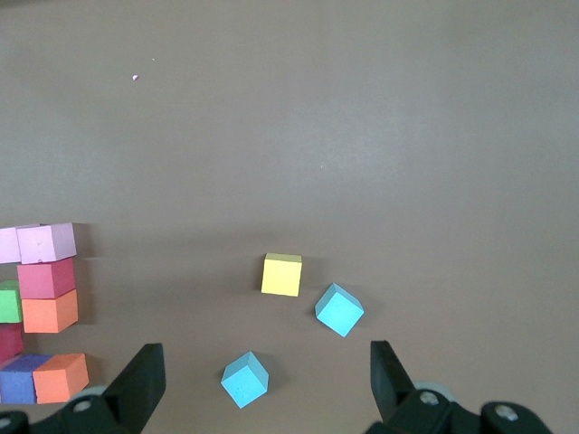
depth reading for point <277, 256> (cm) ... 63
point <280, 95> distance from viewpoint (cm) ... 62
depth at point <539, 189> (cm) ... 64
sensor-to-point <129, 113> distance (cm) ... 63
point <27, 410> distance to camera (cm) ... 69
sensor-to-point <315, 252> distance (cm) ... 65
